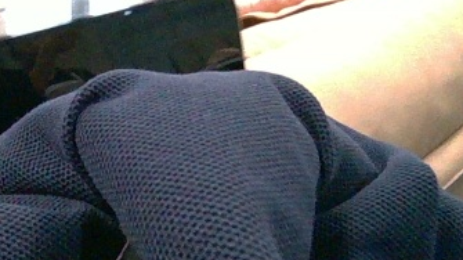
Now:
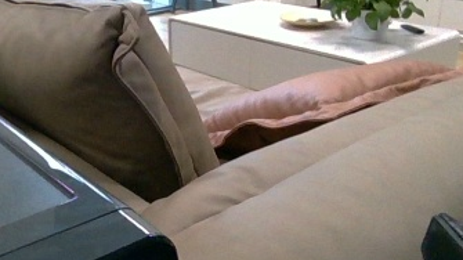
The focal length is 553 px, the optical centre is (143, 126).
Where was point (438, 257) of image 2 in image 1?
on the gripper
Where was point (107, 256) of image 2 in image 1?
out of view
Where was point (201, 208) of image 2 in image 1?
hidden
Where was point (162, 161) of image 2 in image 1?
hidden
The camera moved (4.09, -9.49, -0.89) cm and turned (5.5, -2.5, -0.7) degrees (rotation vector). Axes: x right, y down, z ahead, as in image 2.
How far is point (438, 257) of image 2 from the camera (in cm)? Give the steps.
Same point in image 1: it moves with the camera, so can't triangulate
Estimated depth ≈ 9.5 cm
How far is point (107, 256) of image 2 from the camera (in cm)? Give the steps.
Same point in image 1: out of view, so can't triangulate
Estimated depth ≈ 25.8 cm
